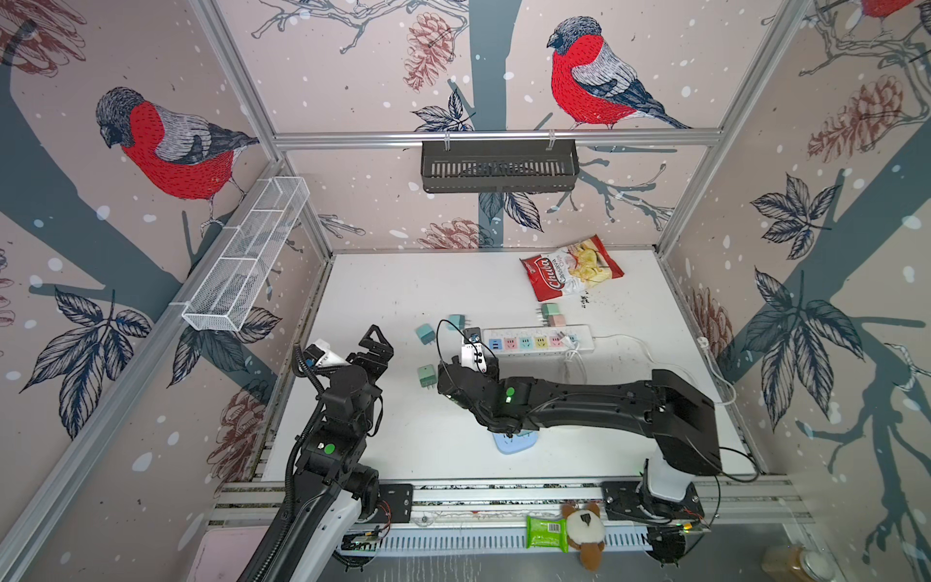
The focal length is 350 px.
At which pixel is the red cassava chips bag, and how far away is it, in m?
(574, 267), 1.105 m
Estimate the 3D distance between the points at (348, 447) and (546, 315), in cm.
65.5
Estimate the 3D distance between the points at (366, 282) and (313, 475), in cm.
70.9
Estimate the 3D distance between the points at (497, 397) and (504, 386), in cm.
2.6
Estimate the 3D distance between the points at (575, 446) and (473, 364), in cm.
35.0
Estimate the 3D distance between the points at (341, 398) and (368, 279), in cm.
67.2
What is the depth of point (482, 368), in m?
0.709
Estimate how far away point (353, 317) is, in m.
1.065
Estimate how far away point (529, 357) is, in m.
0.962
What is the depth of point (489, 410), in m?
0.591
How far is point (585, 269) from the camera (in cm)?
110.0
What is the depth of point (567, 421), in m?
0.516
